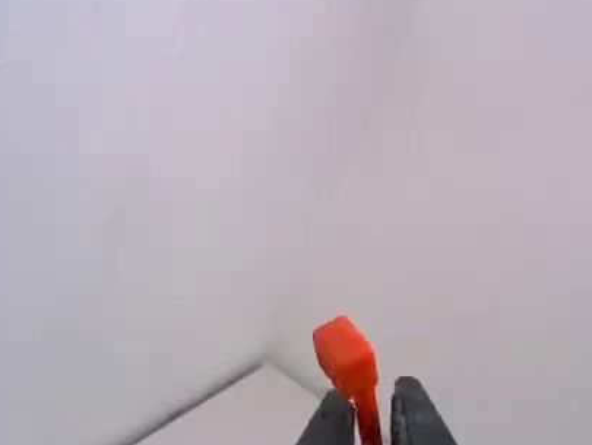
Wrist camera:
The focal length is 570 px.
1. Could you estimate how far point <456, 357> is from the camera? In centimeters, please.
90.5 cm
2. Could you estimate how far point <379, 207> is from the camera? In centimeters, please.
94.4 cm
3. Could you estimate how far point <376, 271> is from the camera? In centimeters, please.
95.9 cm
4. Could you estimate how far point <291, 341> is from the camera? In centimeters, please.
105.1 cm
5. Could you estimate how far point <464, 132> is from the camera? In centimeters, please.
86.3 cm
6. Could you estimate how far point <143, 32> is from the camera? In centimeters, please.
48.5 cm
